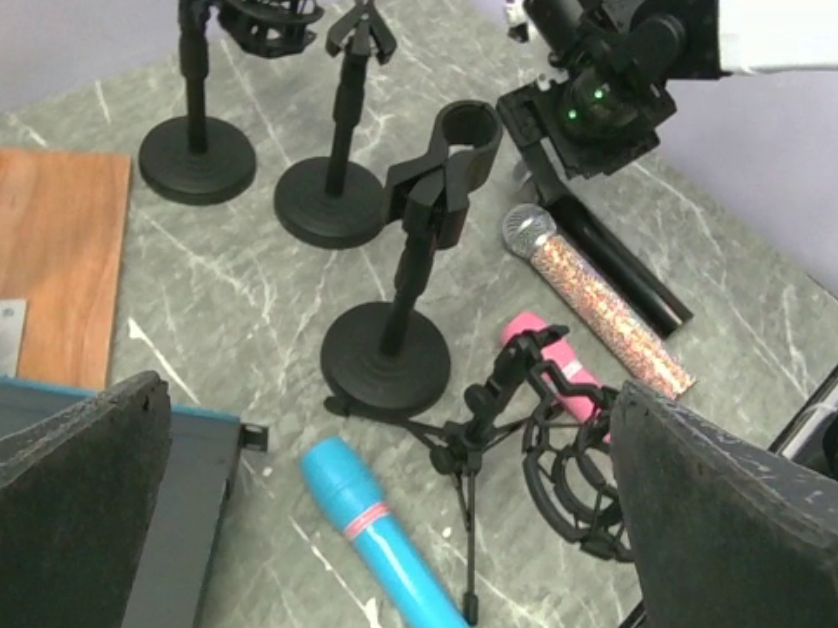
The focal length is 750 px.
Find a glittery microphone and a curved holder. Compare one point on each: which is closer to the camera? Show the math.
Glittery microphone: at (532, 239), depth ≈ 72.7 cm
Curved holder: at (383, 348), depth ≈ 61.8 cm
Comparison: 61.8 < 72.7
Answer: curved holder
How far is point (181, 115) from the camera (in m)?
0.763
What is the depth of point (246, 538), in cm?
53.2
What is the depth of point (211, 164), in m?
0.712
